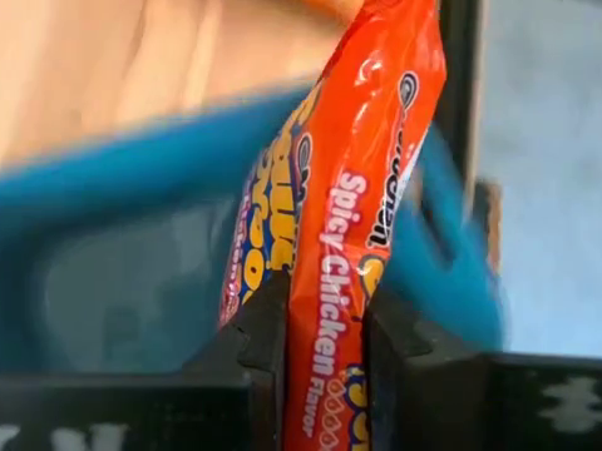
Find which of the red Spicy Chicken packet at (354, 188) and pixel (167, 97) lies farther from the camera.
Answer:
Pixel (167, 97).
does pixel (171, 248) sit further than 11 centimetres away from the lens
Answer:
Yes.
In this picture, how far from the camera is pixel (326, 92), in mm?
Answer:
Around 88 millimetres.
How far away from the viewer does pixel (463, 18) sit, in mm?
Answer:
Around 284 millimetres.
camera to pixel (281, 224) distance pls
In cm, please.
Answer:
Around 10.4 centimetres.
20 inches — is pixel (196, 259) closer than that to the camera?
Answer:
Yes.
